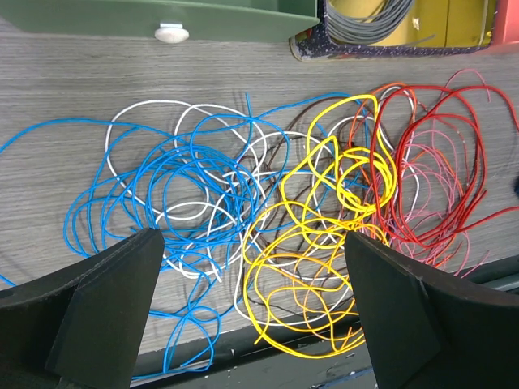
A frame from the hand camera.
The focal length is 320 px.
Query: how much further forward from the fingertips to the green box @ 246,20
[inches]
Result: 5.1 inches
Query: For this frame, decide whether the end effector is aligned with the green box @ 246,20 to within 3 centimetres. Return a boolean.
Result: false
